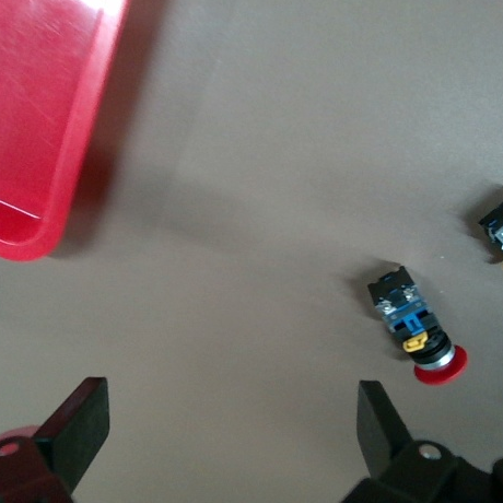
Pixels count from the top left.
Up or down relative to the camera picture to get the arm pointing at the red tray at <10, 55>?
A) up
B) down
A)
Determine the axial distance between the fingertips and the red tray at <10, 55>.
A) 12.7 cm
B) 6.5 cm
A)
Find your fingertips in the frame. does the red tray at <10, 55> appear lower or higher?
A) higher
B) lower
A)
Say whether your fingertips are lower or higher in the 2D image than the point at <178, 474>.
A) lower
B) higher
B)
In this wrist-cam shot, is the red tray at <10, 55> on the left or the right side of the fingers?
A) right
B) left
B)
